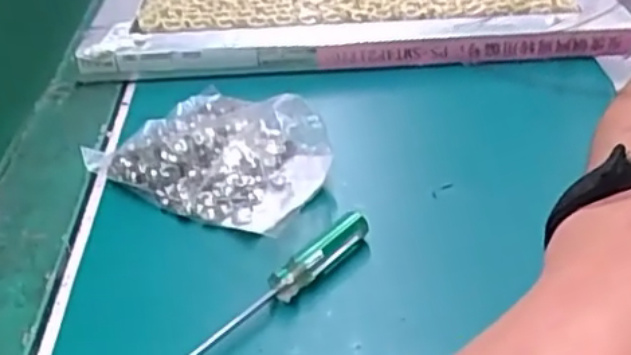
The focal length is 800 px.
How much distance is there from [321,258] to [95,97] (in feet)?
0.73

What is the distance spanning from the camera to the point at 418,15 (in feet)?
1.76

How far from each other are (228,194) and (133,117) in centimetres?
13.5

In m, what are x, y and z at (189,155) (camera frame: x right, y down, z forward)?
(-0.065, -0.011, 0.420)

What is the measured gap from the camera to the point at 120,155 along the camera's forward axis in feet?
1.38

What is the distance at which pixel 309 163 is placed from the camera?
418 mm

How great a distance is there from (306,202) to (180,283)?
0.253 ft

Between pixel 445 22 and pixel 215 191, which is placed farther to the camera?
pixel 445 22

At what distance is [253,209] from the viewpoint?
0.39 m

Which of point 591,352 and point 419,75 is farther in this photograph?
point 419,75

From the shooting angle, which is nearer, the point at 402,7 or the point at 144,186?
the point at 144,186

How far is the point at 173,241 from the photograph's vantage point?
384 mm

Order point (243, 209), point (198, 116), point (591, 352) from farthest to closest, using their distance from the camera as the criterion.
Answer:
point (198, 116) → point (243, 209) → point (591, 352)

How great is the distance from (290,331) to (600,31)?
12.09 inches

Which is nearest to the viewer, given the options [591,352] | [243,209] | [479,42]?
[591,352]

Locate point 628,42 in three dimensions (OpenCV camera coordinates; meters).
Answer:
(0.202, -0.087, 0.508)

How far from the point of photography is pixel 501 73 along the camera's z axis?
51.2 centimetres

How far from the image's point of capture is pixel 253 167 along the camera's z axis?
1.362 ft

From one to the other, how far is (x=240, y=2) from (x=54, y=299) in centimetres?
27.9

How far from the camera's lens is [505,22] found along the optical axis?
1.712 feet

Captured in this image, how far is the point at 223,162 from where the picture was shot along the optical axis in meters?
0.42

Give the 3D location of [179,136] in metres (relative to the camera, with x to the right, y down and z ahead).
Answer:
(-0.072, -0.022, 0.429)

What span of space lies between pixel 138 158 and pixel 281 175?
0.240 feet
